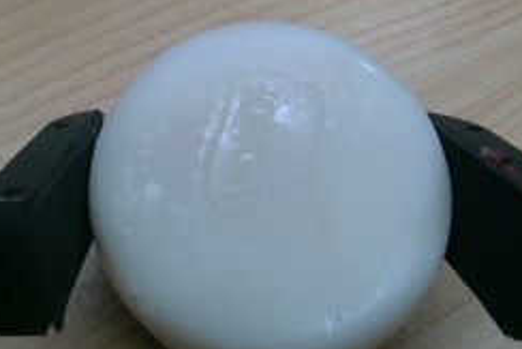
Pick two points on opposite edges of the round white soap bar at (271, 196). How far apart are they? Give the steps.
Physical span: about 5.9 cm
Opposite edges: (90, 196), (448, 196)
Span in the image = 448 - 90 = 358 px
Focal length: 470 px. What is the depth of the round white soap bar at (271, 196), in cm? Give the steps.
Distance = focal length * physical span / span in the image = 470 * 5.9 / 358 = 7.7 cm
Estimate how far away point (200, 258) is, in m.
0.070
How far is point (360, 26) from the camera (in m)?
0.137
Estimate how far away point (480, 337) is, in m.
0.099
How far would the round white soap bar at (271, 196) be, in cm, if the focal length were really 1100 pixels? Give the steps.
Distance = focal length * physical span / span in the image = 1100 * 5.9 / 358 = 18.1 cm
